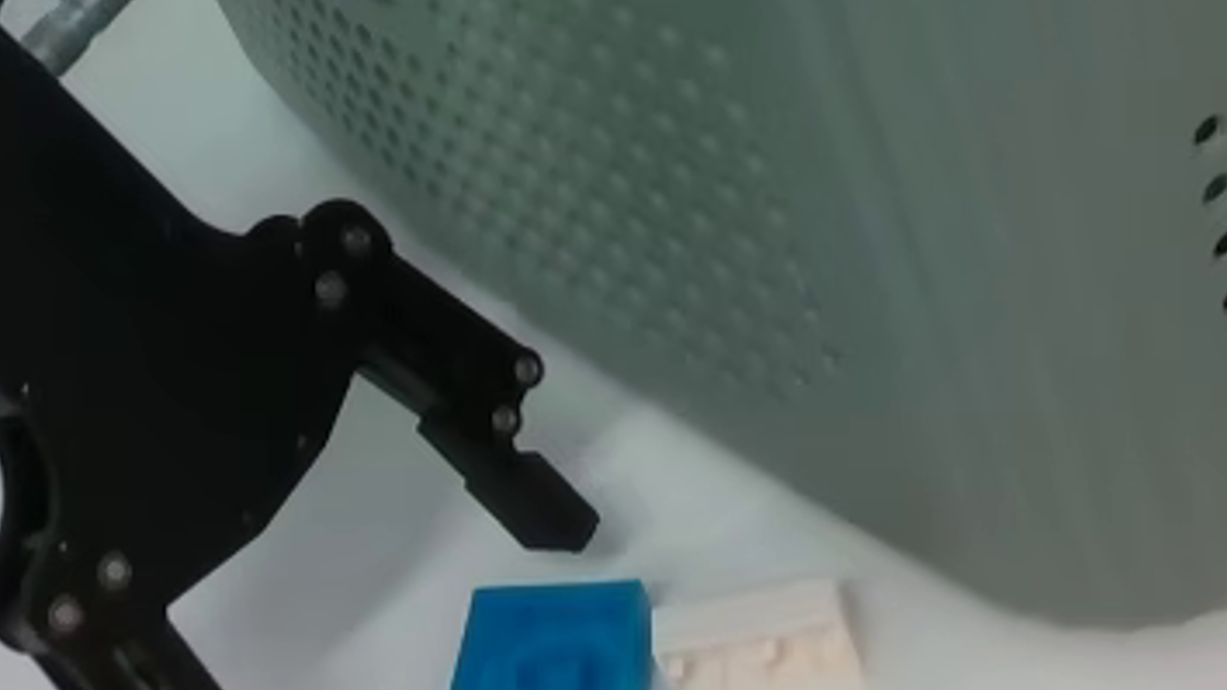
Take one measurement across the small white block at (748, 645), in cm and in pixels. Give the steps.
Real size ≈ 3.1 cm
Edges: (657, 654), (850, 635)
Apparent size = √((850 − 657)² + (654 − 635)²) = 194 px
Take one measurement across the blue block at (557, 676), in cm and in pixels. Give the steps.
Real size ≈ 3.3 cm
Edges: (455, 676), (649, 676)
Apparent size = 649 − 455 = 194 px
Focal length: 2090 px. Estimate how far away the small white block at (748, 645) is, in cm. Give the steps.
Distance from the camera = focal length × real size ÷ apparent size = 2090 × 3.1 ÷ 194 = 33.4 cm
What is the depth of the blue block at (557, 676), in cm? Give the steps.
Distance from the camera = focal length × real size ÷ apparent size = 2090 × 3.3 ÷ 194 = 35.6 cm
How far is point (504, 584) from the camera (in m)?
0.388
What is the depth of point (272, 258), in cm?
33.1
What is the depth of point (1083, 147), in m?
0.266
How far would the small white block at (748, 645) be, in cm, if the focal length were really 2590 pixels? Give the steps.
Distance from the camera = focal length × real size ÷ apparent size = 2590 × 3.1 ÷ 194 = 41.4 cm
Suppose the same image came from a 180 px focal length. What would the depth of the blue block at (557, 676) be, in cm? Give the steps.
Distance from the camera = focal length × real size ÷ apparent size = 180 × 3.3 ÷ 194 = 3.1 cm
